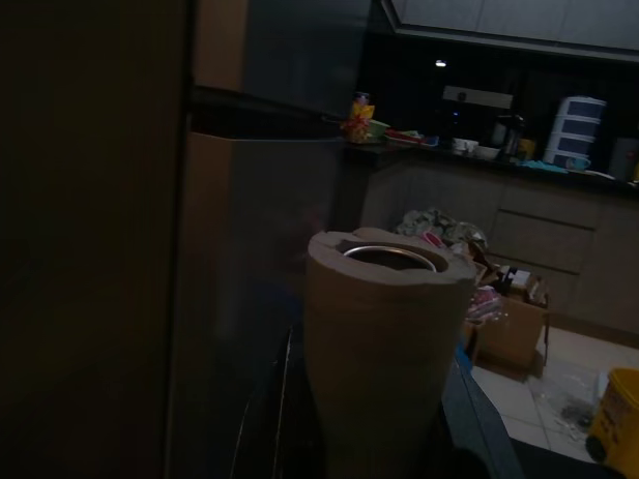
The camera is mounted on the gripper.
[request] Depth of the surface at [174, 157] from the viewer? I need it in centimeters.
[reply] 39.1 centimeters
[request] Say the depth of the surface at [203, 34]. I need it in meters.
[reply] 0.361 meters
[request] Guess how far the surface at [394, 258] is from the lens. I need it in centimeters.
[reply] 7.3 centimeters
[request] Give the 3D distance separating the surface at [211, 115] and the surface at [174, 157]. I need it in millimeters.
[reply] 53 millimeters
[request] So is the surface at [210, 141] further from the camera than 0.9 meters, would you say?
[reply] no
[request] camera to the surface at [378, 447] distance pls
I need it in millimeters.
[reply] 65 millimeters
